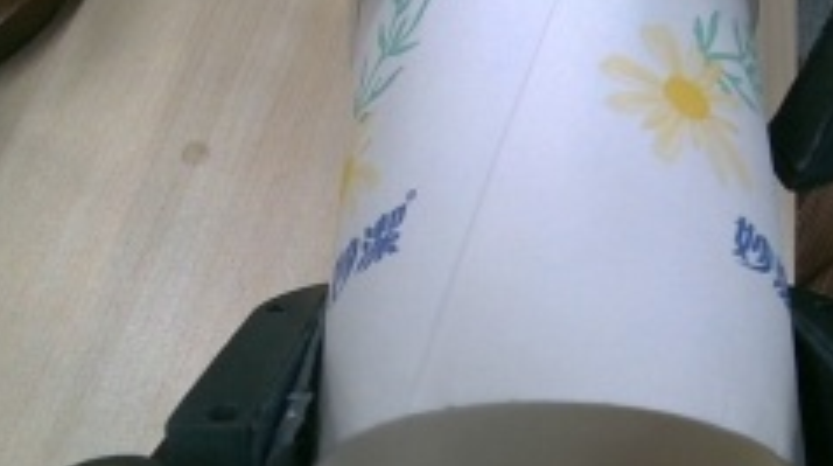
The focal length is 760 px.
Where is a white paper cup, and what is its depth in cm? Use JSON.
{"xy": [558, 443], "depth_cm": 6.3}
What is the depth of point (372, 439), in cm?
6.4
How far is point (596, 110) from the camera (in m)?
0.070
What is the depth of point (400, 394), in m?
0.061
